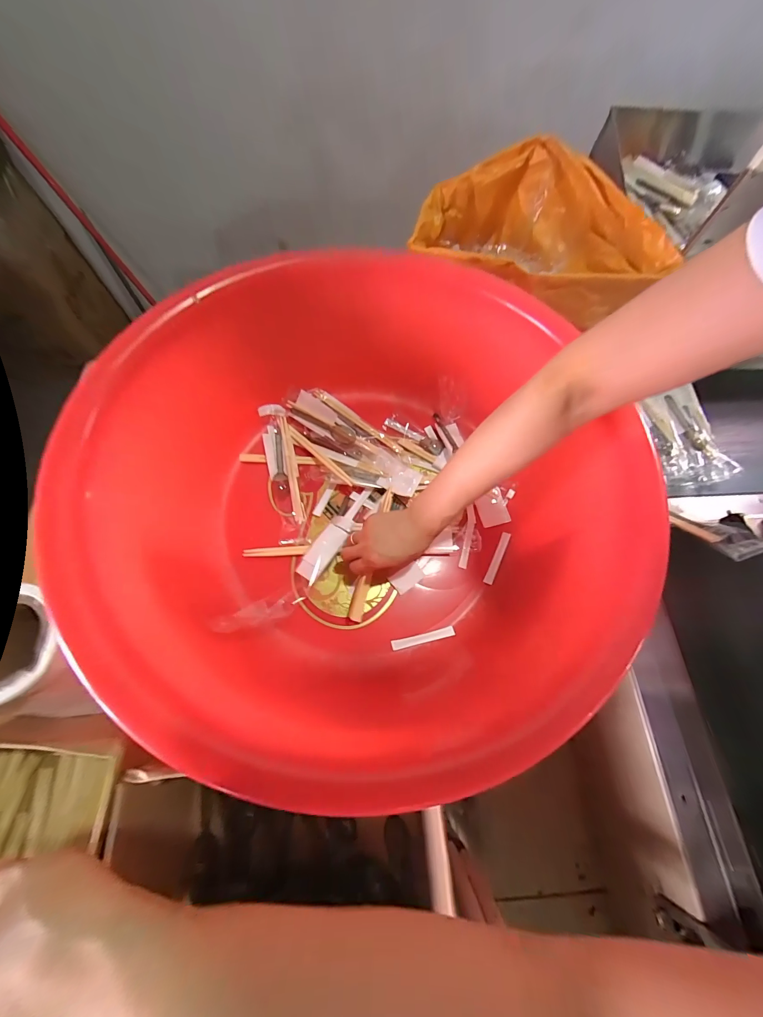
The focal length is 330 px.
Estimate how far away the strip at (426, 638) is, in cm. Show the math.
Edges: (391, 647), (454, 630)
Real size ~ 9.2 cm
Size in pixels = sqrt((454 - 391)**2 + (647 - 630)**2) = 65 px
Depth = focal length * real size / size in pixels = 330 * 9.2 / 65 = 46.7 cm
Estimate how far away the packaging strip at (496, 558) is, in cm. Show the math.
Edges: (508, 532), (486, 585)
Real size ~ 8.9 cm
Size in pixels = sqrt((508 - 486)**2 + (585 - 532)**2) = 57 px
Depth = focal length * real size / size in pixels = 330 * 8.9 / 57 = 51.5 cm
